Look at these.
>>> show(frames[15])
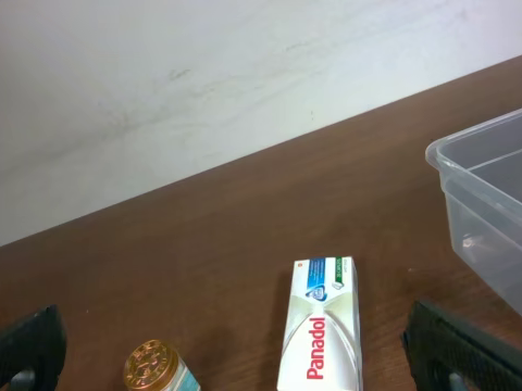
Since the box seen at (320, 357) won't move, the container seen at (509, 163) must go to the left in the image to meet it.
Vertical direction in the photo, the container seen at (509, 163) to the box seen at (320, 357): down.
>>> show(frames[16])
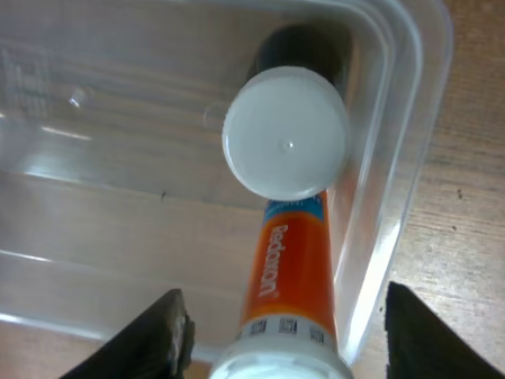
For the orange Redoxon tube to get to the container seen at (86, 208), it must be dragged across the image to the left.
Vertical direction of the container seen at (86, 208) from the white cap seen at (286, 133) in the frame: down
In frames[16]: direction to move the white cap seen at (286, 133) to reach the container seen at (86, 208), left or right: left
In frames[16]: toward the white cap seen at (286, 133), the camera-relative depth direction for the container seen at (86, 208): closer
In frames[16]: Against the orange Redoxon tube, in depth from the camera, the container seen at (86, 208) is farther.
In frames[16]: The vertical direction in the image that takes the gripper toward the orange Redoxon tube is up.
